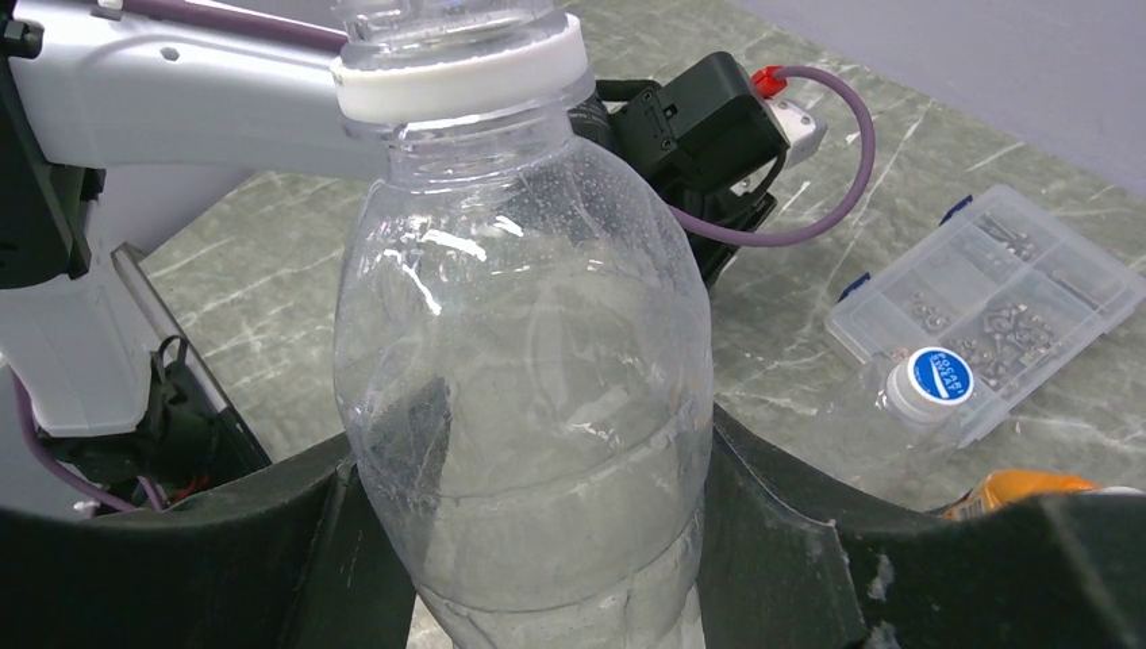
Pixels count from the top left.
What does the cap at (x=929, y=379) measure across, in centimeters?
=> 4
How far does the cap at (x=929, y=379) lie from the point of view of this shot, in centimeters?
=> 27
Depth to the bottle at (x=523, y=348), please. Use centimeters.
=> 8
